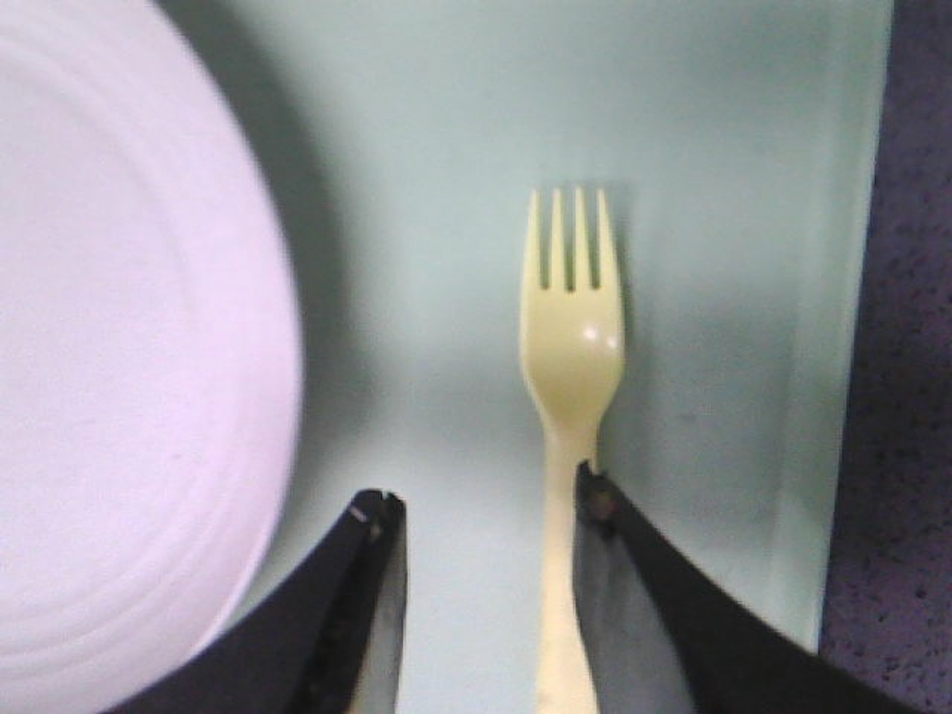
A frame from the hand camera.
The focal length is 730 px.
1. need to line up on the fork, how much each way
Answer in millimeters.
22 right; 10 up
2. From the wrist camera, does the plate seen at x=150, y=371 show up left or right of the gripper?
left
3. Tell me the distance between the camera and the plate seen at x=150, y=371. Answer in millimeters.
203
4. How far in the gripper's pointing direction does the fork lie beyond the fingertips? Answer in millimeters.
78
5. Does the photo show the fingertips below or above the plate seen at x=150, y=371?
below
